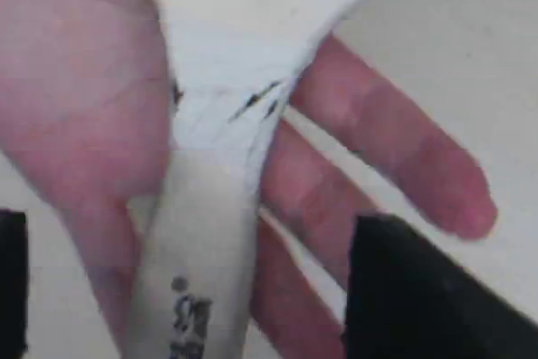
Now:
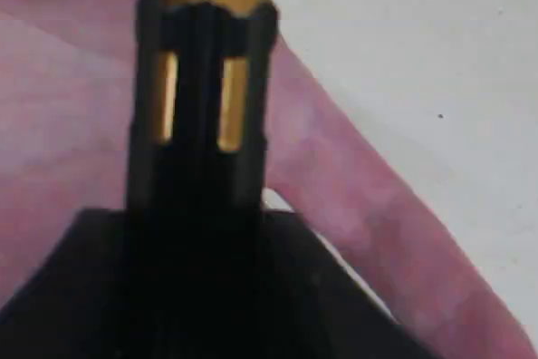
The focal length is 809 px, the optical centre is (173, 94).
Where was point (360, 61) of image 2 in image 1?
hidden
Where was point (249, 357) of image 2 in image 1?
on the gripper
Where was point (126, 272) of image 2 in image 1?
on the gripper
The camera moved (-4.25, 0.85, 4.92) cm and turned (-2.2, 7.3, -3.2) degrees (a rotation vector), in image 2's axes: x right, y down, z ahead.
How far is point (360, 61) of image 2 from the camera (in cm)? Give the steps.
In image 1: hidden, so can't triangulate
Estimated depth ~ 28.0 cm
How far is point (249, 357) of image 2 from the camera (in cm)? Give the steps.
In image 1: it moves with the camera, so can't triangulate
Estimated depth ~ 7.7 cm
